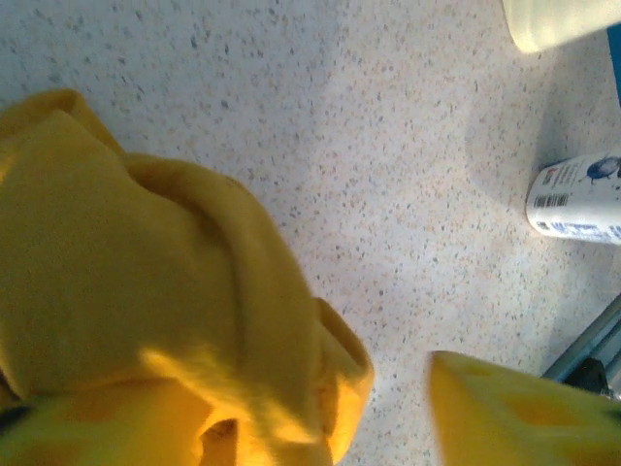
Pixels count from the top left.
### Camera-to-white bottle at pixel (578, 200) range in cm?
Looks like 26.4 cm.

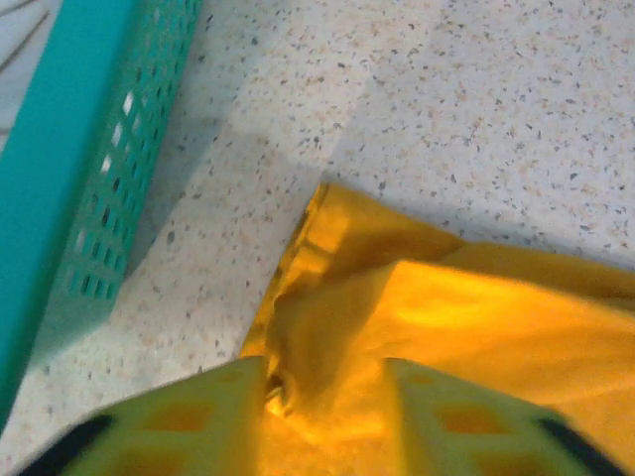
### Camera-to-t-shirt at pixel (417, 308) range in cm?
Looks like 15.0 cm.

